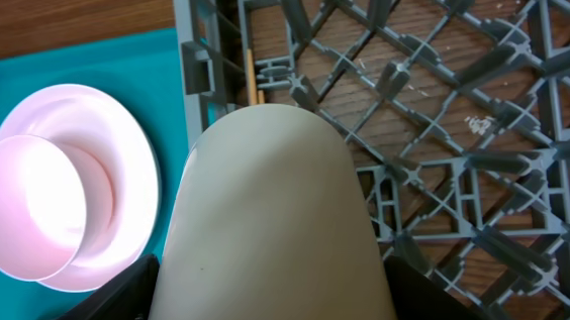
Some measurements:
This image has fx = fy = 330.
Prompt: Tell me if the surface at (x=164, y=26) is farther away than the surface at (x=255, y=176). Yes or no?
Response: Yes

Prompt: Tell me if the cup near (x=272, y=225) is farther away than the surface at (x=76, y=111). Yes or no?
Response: No

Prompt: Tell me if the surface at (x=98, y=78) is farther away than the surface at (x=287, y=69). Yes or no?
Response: Yes

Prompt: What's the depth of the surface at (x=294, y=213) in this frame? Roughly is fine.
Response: 78 mm

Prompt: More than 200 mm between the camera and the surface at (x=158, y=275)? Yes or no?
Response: No

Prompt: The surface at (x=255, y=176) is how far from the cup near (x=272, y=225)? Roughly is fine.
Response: 16 mm

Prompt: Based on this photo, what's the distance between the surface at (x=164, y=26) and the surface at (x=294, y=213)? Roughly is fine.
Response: 271 mm

